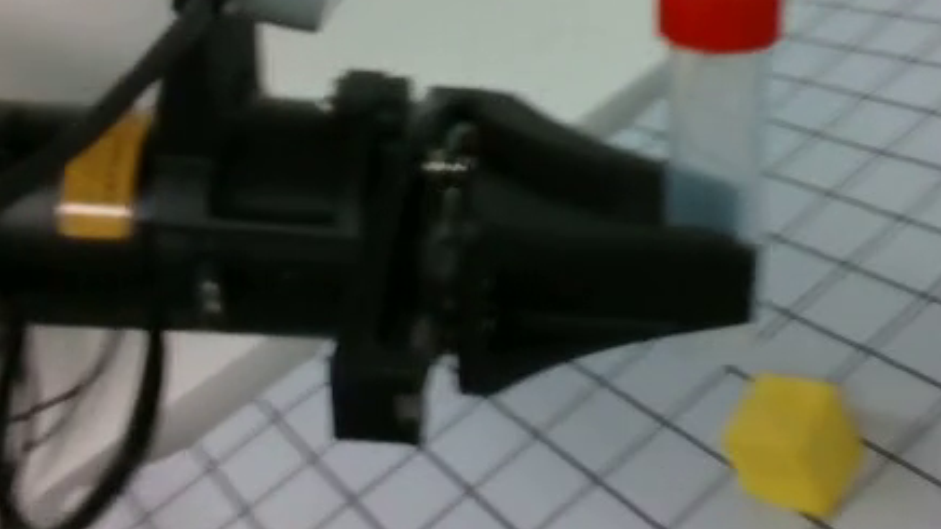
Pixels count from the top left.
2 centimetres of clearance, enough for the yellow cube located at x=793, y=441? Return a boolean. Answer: False
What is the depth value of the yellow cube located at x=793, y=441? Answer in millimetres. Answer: The depth of the yellow cube located at x=793, y=441 is 457 millimetres.
